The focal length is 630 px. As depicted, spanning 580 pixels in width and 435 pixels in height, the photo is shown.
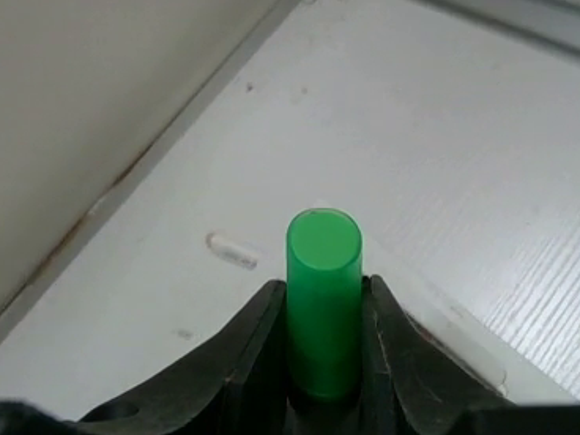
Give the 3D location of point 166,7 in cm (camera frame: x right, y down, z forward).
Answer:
(-8.5, -14.5, 43.6)

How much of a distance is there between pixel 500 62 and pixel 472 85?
2.3 centimetres

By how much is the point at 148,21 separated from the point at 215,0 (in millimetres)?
54

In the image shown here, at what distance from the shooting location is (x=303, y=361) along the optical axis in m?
0.131

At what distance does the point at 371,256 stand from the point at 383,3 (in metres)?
0.190

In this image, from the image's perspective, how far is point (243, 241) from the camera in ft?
1.277

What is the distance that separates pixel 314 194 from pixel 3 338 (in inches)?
9.64

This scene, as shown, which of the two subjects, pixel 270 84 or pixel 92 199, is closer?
pixel 270 84

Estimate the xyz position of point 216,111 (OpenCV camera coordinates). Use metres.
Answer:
(-0.052, -0.076, 0.452)

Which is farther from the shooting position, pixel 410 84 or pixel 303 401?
pixel 410 84

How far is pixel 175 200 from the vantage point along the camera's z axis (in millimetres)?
431

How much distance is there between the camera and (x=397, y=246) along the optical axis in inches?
13.43

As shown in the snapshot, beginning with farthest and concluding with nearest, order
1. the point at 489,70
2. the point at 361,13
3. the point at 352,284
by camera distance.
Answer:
the point at 361,13 > the point at 489,70 > the point at 352,284

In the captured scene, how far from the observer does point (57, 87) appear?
417 millimetres

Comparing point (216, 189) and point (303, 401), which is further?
point (216, 189)

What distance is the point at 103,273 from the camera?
43.1 cm

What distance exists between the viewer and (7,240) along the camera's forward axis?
0.450 metres

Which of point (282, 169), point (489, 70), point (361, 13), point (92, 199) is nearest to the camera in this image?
point (489, 70)

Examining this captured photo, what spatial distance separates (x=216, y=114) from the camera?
0.451 metres

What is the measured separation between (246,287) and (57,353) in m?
0.140

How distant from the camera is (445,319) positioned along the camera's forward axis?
31.1 cm

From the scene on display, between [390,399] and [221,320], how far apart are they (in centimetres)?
29.7

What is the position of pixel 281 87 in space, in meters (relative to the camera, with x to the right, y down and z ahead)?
(-0.005, -0.090, 0.435)
